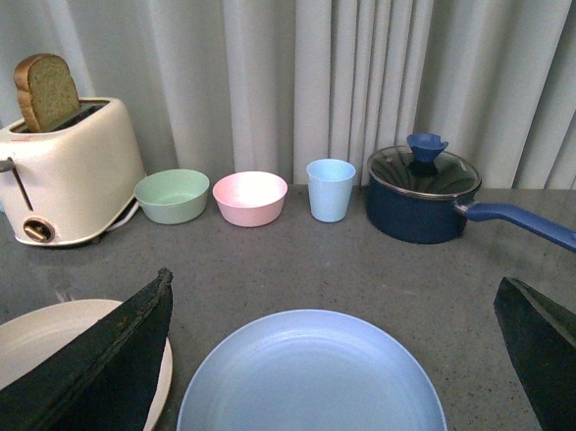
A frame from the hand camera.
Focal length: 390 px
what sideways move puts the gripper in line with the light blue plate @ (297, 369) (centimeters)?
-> 1.0 cm to the left
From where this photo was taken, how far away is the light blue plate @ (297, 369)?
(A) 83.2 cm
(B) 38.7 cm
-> B
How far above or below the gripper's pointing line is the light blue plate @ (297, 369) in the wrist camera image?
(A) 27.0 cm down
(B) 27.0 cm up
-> A
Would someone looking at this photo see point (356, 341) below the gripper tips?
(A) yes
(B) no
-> A
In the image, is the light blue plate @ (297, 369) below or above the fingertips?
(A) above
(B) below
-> B
